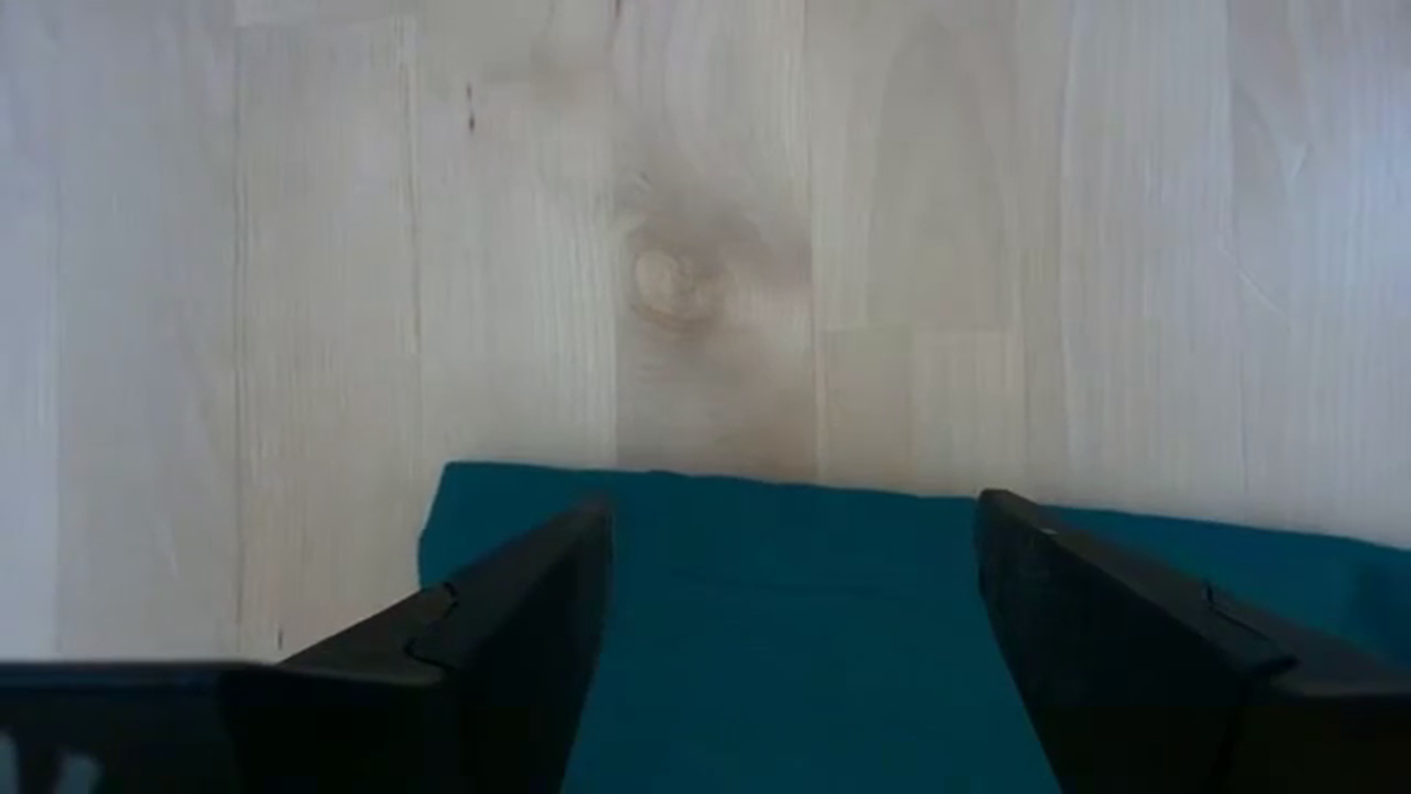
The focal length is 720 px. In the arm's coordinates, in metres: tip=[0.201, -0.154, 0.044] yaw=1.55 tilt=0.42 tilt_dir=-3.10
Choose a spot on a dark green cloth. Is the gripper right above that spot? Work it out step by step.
Dark green cloth: at (770, 640)
Going straight down, the gripper lands at: (765, 507)
Offset right in the picture ~ 0.001 m
Offset up in the picture ~ -0.027 m
Picture right, in the arm's axes = (cos(yaw), sin(yaw)) = (cos(1.55), sin(1.55)) = (0.021, 1.000)
Picture up, in the arm's axes = (-sin(yaw), cos(yaw)) = (-1.000, 0.021)
Move = offset right * picture right + offset up * picture up = 0.001 * (0.021, 1.000) + (-0.027) * (-1.000, 0.021) = (0.027, 0.000) m
Target = tip + move = (0.201, -0.154) + (0.027, 0.000) = (0.228, -0.154) m
Distance to move = sqrt(0.027**2 + 0.000**2) = 0.027 m
Lined up (within 0.02 m)? 0.027 >= 0.02, so no
